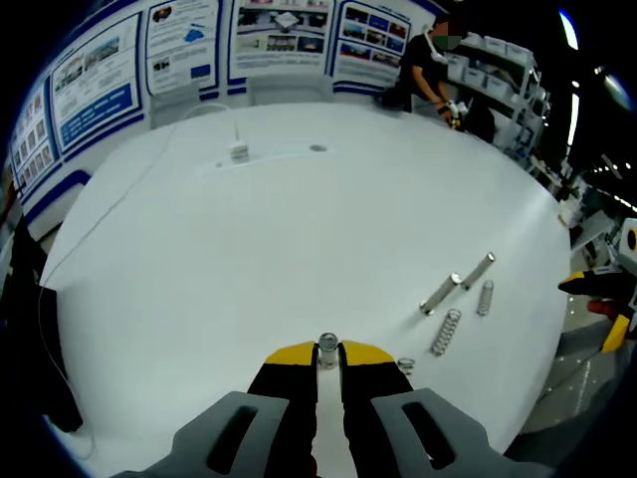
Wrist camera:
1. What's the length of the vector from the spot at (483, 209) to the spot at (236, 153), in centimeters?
51.2 cm
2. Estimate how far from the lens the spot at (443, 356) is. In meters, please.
0.160 m
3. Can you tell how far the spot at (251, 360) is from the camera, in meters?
0.148 m
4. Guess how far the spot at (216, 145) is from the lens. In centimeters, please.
41.9 cm
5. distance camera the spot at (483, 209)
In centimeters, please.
35.9 cm
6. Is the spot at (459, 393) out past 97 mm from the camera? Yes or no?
yes
